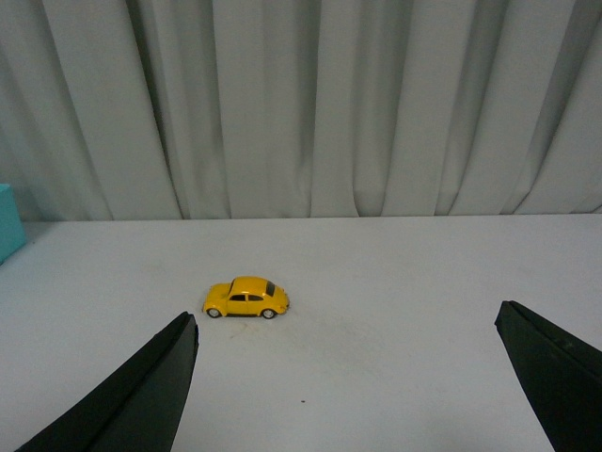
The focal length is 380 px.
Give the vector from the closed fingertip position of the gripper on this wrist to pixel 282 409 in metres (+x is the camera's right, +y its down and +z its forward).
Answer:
(-0.026, 0.149, 0.257)

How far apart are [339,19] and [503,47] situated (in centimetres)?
22.3

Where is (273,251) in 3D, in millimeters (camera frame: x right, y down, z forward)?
(-47, 35, 619)

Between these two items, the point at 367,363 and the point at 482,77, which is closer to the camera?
the point at 367,363

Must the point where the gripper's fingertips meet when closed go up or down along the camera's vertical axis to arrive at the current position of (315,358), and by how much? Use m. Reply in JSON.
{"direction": "down", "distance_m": 0.117}

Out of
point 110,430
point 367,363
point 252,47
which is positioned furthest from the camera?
point 252,47

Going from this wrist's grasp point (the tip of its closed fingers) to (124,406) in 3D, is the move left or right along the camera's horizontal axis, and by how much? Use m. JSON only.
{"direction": "left", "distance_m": 0.041}

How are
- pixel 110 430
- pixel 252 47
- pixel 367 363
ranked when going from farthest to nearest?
pixel 252 47, pixel 367 363, pixel 110 430

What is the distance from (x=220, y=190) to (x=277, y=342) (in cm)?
27.0

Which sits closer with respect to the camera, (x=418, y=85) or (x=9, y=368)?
(x=9, y=368)

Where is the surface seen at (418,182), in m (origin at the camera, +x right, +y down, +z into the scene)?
(0.184, -0.076, 0.589)

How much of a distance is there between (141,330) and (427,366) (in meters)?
0.331

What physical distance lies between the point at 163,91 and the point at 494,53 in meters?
0.458

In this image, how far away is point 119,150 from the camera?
1.816 feet

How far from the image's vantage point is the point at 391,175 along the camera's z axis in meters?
0.590

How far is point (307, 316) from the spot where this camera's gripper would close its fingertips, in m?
0.375

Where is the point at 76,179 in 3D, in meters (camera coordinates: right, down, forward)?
(-0.349, -0.079, 0.577)

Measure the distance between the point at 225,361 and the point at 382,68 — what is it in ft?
1.394

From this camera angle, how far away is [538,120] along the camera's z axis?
1.796 feet

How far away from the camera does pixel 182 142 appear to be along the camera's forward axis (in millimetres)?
558

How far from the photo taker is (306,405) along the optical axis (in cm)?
36.1

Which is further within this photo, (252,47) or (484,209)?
(484,209)

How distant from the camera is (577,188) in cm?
59.9

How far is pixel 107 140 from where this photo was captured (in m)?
0.543

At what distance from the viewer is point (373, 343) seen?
1.401 ft

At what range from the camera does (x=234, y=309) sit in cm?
43.7

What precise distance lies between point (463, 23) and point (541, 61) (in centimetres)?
13.1
